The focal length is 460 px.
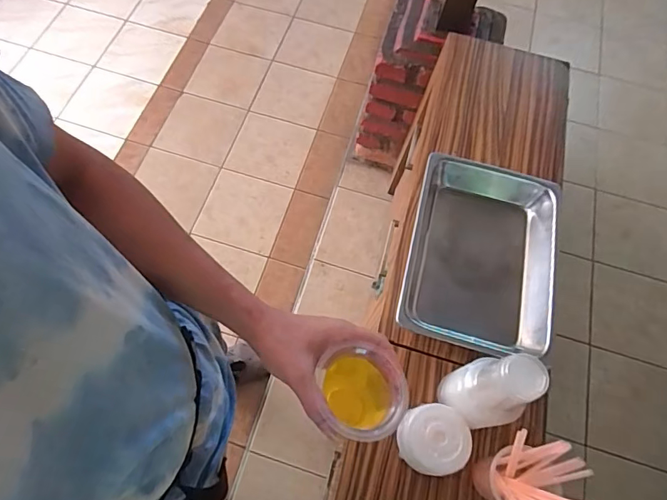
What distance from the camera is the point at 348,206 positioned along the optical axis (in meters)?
1.57

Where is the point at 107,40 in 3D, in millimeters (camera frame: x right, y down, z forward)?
(-998, -927, 1946)

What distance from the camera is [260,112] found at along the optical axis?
1830 millimetres

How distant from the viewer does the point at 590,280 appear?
1.55 m

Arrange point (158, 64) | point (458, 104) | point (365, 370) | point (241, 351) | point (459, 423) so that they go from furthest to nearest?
point (158, 64)
point (241, 351)
point (458, 104)
point (459, 423)
point (365, 370)

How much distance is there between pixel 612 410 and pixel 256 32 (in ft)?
6.37

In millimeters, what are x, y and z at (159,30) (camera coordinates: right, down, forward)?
(-773, -970, 1965)

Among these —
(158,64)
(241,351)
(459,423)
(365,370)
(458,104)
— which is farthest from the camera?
(158,64)

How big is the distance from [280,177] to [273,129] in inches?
9.04

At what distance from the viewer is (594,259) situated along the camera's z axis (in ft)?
5.17

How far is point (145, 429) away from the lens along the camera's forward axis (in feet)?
1.19

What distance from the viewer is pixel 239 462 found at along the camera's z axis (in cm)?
125.6

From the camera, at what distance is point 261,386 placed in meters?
1.41

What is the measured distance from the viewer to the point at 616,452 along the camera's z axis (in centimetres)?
132.9

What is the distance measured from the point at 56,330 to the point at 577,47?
234.7 centimetres

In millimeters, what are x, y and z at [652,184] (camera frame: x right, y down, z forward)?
(1141, -235, 1733)

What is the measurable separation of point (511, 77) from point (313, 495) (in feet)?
3.70

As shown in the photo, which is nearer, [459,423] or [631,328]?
[459,423]

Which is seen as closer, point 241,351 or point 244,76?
point 241,351

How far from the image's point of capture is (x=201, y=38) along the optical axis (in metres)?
1.98

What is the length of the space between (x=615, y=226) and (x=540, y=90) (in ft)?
2.51

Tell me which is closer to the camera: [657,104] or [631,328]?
[631,328]

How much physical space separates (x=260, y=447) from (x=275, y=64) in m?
1.50
